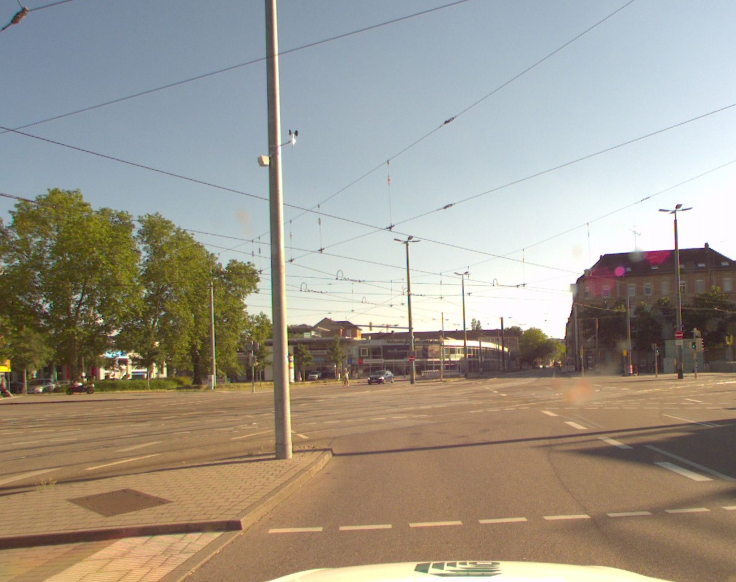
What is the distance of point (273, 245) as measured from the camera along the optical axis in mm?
8992

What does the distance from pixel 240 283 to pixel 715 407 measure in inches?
2533

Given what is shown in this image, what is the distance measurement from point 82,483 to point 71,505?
204 centimetres

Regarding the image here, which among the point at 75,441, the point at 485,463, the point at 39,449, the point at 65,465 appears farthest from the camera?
the point at 75,441

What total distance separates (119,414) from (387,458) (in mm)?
18429

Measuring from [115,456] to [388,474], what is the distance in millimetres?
6082

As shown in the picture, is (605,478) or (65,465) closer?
(605,478)

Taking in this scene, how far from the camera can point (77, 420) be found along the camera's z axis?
2139 cm

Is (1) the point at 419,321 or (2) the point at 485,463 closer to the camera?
(2) the point at 485,463

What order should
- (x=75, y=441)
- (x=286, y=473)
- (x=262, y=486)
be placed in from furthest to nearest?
1. (x=75, y=441)
2. (x=286, y=473)
3. (x=262, y=486)

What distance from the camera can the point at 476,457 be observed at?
28.2 feet

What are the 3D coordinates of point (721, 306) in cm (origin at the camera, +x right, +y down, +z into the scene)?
(4963, 169, 6680)

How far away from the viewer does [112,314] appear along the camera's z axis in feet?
213

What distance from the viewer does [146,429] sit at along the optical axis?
52.0 ft

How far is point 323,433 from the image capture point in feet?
41.3

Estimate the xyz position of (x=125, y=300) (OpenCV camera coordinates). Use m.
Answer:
(-23.46, 1.33, 56.77)

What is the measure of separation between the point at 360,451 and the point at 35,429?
516 inches

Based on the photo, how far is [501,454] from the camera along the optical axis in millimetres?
8923

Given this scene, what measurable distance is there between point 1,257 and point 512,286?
187 ft

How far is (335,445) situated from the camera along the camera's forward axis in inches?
412

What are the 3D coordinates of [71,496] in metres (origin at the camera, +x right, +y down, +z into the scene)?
(-3.42, 2.42, 6.52)

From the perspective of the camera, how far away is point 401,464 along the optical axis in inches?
324

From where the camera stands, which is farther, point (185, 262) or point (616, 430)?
point (185, 262)
